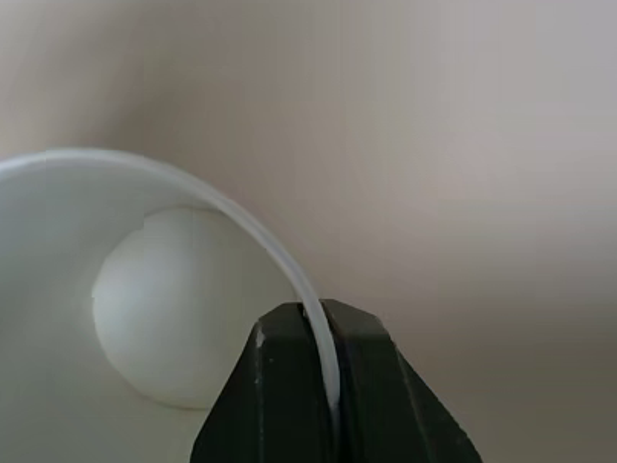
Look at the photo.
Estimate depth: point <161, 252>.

Roughly 0.137 m.

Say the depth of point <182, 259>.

Roughly 0.137 m.

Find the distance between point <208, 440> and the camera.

Roughly 0.063 m.

